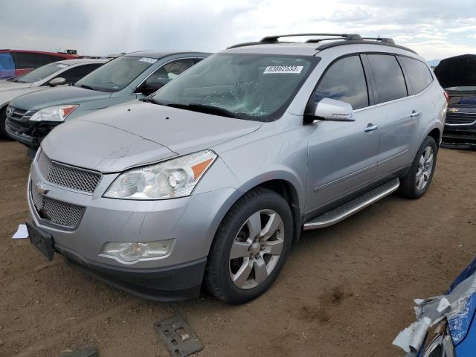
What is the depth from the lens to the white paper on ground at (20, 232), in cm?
373.8
